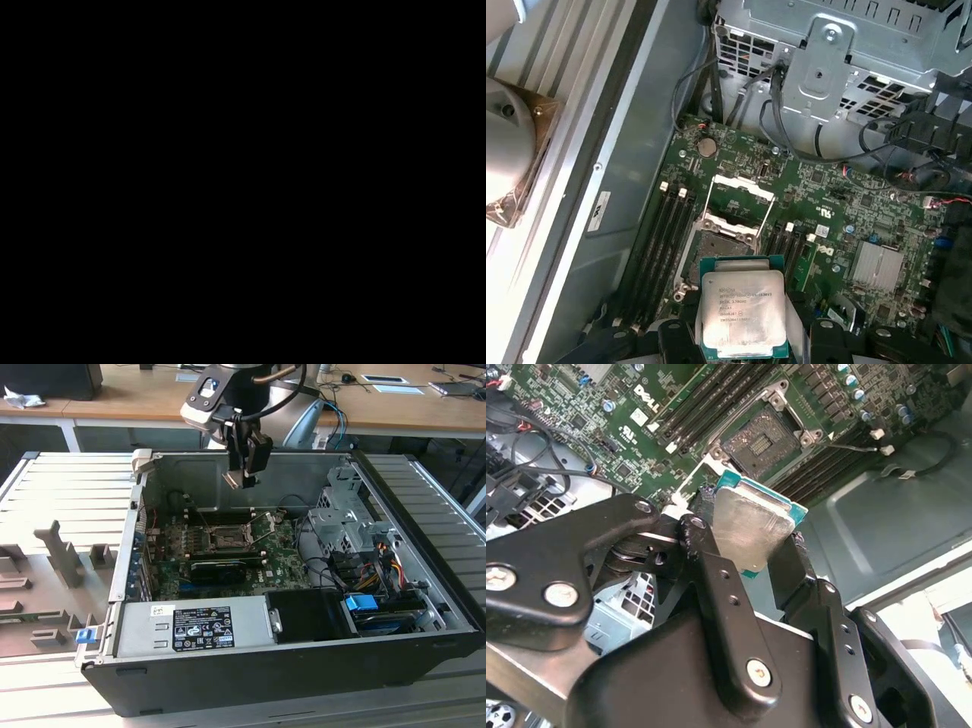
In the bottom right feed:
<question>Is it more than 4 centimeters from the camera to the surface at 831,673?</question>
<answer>yes</answer>
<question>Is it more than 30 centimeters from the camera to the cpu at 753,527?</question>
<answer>no</answer>
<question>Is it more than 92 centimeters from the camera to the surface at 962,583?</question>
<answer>no</answer>
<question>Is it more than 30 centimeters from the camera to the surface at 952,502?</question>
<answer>no</answer>
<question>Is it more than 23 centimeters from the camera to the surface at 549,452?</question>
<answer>yes</answer>
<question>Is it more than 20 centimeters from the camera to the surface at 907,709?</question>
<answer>no</answer>
